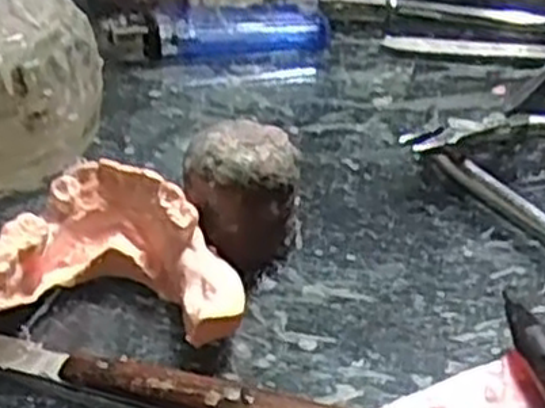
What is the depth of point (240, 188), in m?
0.235
